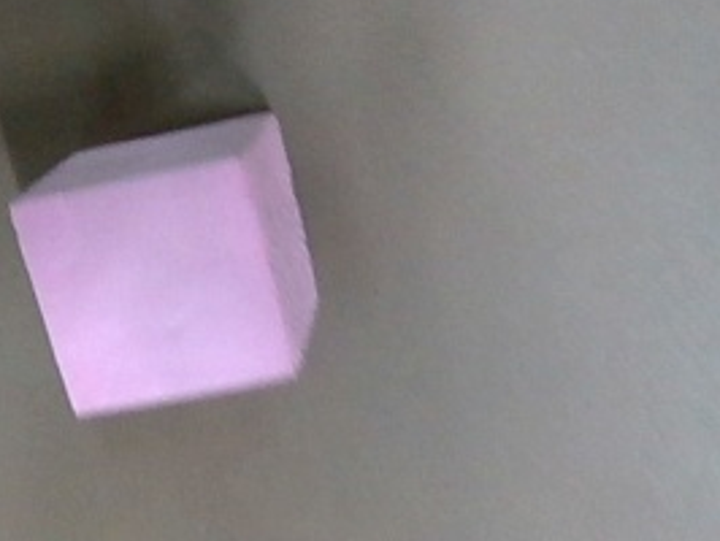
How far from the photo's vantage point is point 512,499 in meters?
0.343

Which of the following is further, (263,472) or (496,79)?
(263,472)

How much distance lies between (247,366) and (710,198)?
0.490ft

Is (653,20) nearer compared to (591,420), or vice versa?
(653,20)

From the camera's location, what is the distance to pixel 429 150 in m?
0.326

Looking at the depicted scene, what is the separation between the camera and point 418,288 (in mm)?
334

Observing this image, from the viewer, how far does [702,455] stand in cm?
33.5

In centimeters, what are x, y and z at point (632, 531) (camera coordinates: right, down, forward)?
(9.0, 8.7, 34.1)

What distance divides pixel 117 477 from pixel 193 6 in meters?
0.156

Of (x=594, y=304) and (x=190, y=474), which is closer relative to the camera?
(x=594, y=304)

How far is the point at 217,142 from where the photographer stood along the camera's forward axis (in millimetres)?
293

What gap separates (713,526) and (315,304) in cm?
15.0

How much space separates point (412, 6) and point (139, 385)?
0.449 feet

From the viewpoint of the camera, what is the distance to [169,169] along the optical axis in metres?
0.269

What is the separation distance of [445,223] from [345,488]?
9.5 cm

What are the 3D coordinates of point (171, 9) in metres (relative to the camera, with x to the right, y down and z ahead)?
(-0.057, -0.078, 0.325)

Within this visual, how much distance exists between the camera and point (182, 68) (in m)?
0.328

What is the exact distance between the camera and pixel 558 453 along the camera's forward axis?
339 mm

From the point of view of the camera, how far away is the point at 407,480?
0.345 metres

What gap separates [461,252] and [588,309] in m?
0.044

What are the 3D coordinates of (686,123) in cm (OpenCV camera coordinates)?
(9.7, -4.3, 31.9)
